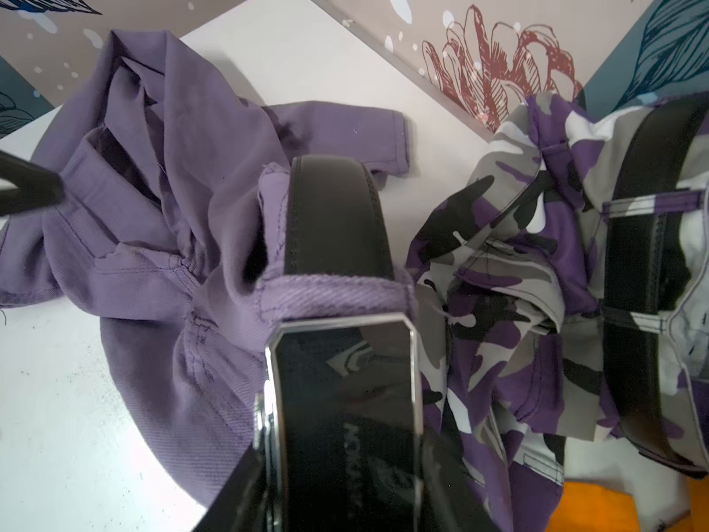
Which object has the greater depth, point (663, 148) or point (63, 311)? Answer: Point (63, 311)
Which object has the greater depth, point (373, 34) or point (14, 254)? Answer: Point (373, 34)
Which object has the greater depth, point (691, 443) or point (28, 107)? Answer: Point (28, 107)
How far is point (188, 42) from where the picture was taken? Round it. Answer: 47 centimeters
If I drew a straight line from point (188, 42) to point (663, 148), how long would it be? Round it. Answer: 61 centimeters
If you measured straight from point (373, 34) to point (63, 311) with a ruler, what would you get? Round it. Answer: 58 centimeters
Give an estimate of the distance between point (691, 443) and point (28, 107). Round it. Answer: 87 centimeters
